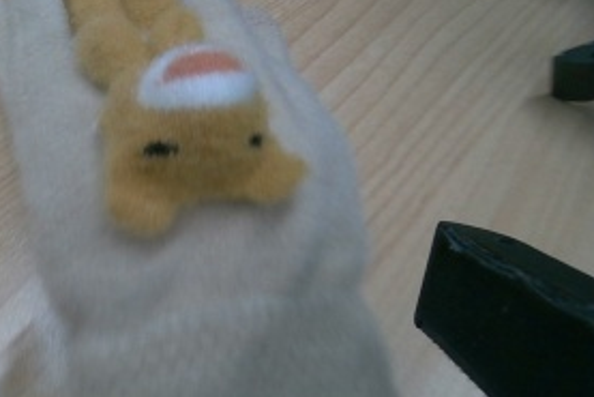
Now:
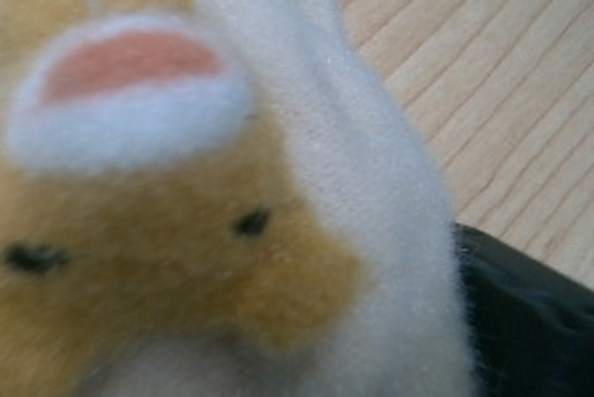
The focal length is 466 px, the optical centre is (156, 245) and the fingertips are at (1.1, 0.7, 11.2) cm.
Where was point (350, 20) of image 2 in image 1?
[294, 53]
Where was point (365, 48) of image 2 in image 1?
[305, 72]
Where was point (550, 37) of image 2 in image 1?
[422, 69]
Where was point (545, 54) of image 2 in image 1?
[420, 80]
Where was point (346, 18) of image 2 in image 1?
[291, 52]
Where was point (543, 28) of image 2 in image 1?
[418, 63]
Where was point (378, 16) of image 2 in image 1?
[312, 51]
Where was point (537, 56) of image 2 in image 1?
[415, 81]
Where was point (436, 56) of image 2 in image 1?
[351, 79]
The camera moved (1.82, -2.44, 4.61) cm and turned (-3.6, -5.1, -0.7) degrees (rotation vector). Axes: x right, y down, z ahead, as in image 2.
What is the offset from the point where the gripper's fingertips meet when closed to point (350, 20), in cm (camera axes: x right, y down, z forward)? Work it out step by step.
Match in image 1: (294, 53)
Lens distortion: small
Corrected for the turn = (294, 53) rotated by (3.6, 5.1, 0.7) degrees = (348, 13)
Parallax in y = 13 - 20 = -7 px, too small to triangulate
Depth by eye: about 12.3 cm
Right of the camera = (x - centre x) * depth / focal length = (350 - 156) * 12.3 / 466 = 5.1 cm
Down from the camera = (y - centre y) * depth / focal length = (20 - 245) * 12.3 / 466 = -5.9 cm
From the fingertips = (right, down, depth) - fingertips = (5.1, -5.9, 12.3) - (1.1, 0.7, 11.2) = (4.0, -6.6, 1.1) cm
Would the fingertips close on that exact spot? no
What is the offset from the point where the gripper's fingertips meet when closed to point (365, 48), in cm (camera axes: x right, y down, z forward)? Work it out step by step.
Match in image 1: (305, 72)
Lens distortion: small, but the parallax is too slight for a reliable depth
Depth by eye: about 12.0 cm
Right of the camera = (x - centre x) * depth / focal length = (365 - 156) * 12.0 / 466 = 5.4 cm
Down from the camera = (y - centre y) * depth / focal length = (48 - 245) * 12.0 / 466 = -5.1 cm
From the fingertips = (right, down, depth) - fingertips = (5.4, -5.1, 12.0) - (1.1, 0.7, 11.2) = (4.3, -5.8, 0.8) cm
Would the fingertips close on that exact spot? no
